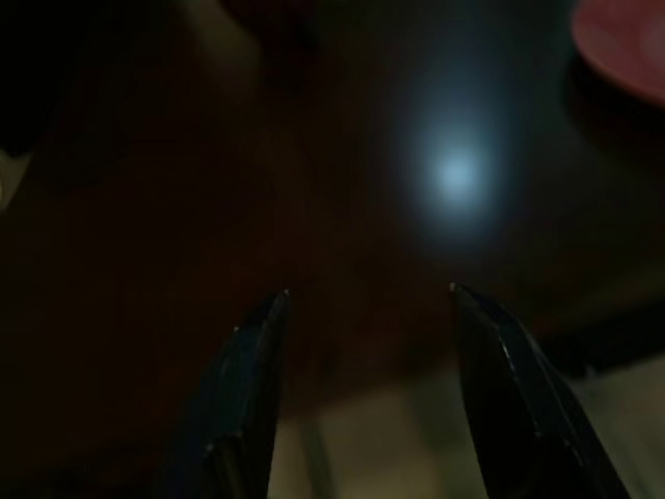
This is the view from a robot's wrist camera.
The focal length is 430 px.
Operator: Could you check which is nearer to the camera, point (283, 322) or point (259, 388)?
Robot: point (259, 388)
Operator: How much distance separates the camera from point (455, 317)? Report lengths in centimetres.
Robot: 10.6
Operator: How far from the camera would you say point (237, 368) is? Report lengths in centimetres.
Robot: 7.7
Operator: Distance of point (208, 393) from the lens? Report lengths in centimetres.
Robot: 7.3
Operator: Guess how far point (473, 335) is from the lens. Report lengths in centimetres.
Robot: 9.3
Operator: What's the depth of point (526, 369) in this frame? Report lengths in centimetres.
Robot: 7.3
